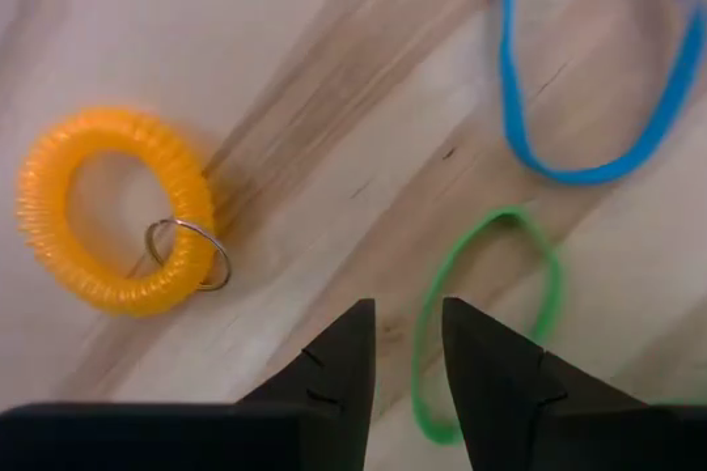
Q1. To center the gripper on the yellow coil, go left or right?
A1. left

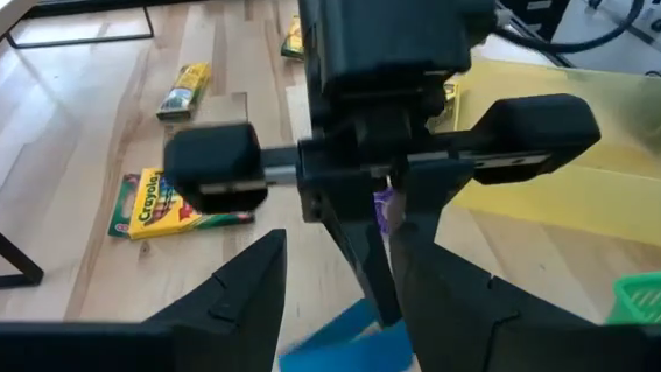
Q2. To center the gripper on the green basket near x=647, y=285, go left or right?
A2. right

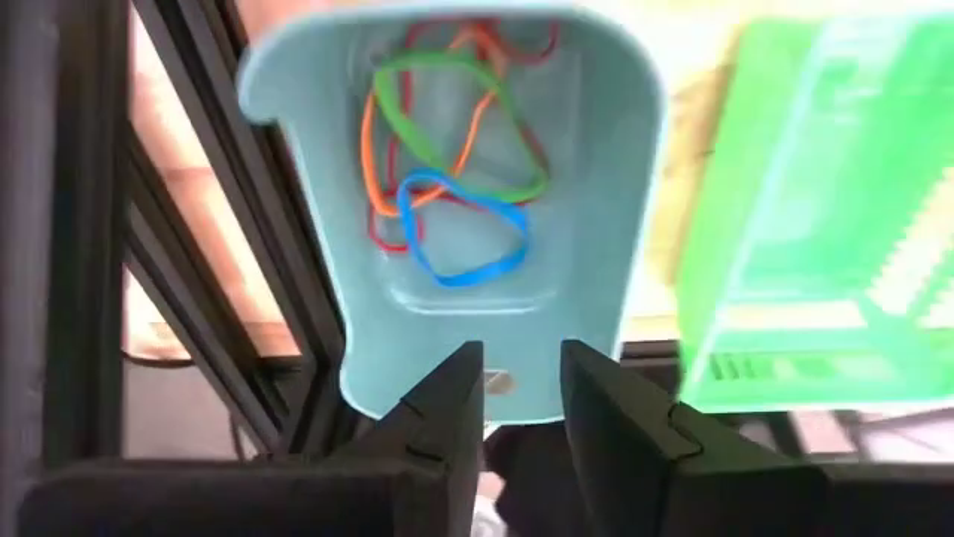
Q3. To center the gripper on the green basket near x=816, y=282, go left or right?
A3. right

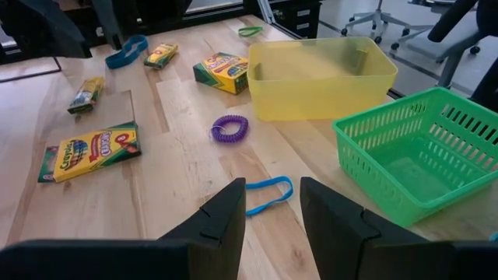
Q4. To center the gripper on the smooth translucent yellow plastic bin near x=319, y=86, go left or right?
A4. right

